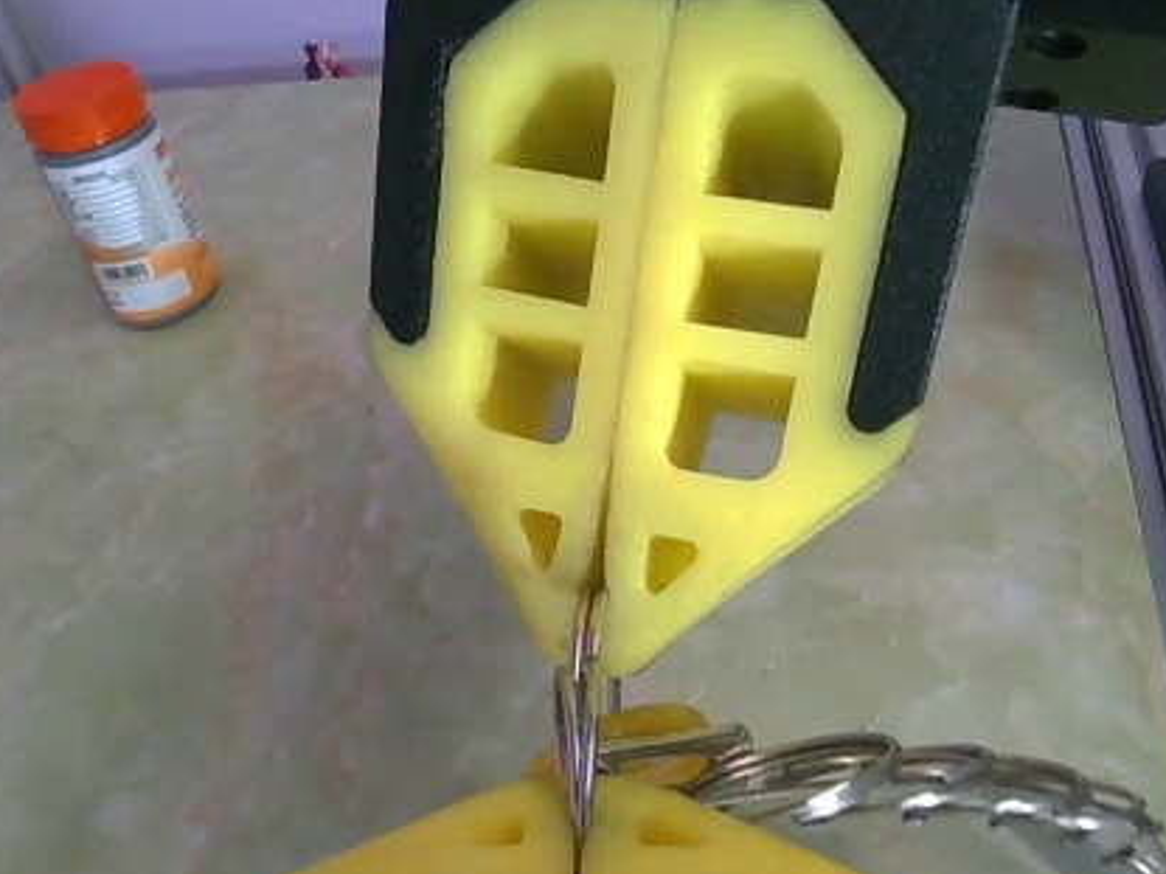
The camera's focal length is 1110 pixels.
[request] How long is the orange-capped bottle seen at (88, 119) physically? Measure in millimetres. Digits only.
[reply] 115
